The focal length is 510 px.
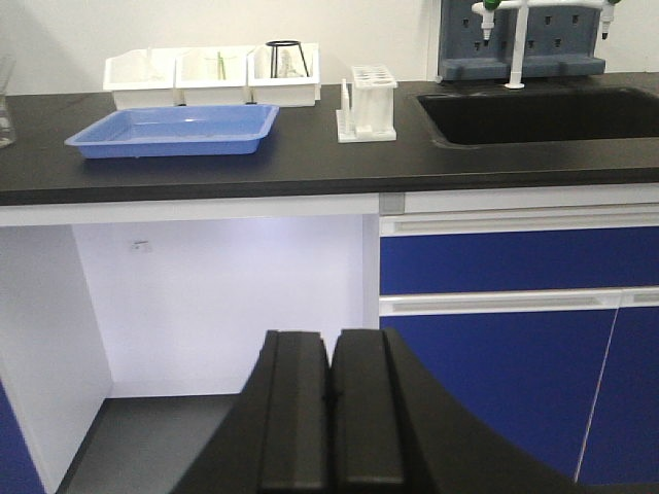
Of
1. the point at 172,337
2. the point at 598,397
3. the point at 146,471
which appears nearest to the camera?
the point at 598,397

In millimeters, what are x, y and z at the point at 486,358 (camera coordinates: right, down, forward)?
(269, 218, 884)

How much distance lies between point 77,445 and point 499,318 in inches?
39.01

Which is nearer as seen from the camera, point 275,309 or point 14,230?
point 14,230

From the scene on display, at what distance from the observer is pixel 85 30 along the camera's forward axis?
134.5 centimetres

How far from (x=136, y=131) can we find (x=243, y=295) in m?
0.45

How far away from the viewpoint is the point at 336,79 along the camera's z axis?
4.592 feet

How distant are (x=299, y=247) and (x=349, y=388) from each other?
1.07 metres

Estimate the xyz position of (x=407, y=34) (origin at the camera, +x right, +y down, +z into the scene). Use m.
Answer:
(0.203, -0.523, 1.351)

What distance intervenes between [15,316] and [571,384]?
1017 millimetres

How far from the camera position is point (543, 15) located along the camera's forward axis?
1.29m

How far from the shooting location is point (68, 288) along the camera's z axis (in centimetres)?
114.4

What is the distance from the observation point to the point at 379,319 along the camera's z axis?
0.85m

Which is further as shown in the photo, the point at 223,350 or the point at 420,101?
the point at 223,350

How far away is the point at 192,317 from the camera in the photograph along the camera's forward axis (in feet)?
4.12

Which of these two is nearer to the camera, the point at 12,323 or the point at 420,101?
the point at 12,323

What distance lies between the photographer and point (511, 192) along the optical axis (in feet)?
2.46

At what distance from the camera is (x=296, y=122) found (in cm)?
102.1

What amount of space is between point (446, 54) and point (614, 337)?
820mm

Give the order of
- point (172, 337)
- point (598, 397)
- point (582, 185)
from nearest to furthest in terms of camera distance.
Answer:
point (582, 185) < point (598, 397) < point (172, 337)

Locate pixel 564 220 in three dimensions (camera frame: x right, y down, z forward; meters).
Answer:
(0.356, -0.018, 0.780)

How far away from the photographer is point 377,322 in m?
0.87

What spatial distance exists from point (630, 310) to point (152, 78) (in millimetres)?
1179
